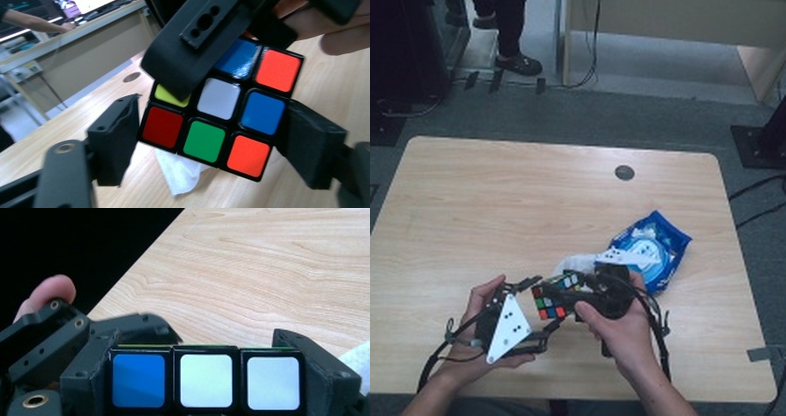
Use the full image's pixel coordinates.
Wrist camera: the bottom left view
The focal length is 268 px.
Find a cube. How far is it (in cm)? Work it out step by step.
Location: (204, 382)
Endpoints: (106, 413), (305, 413)
Span in pixels = 305 - 106 = 199 px
Actual span: about 5.9 cm
Distance from the camera = focal length * actual span / span in pixels = 268 * 5.9 / 199 = 7.9 cm
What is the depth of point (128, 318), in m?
0.140
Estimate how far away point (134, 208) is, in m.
0.993
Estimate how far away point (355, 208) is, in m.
0.280
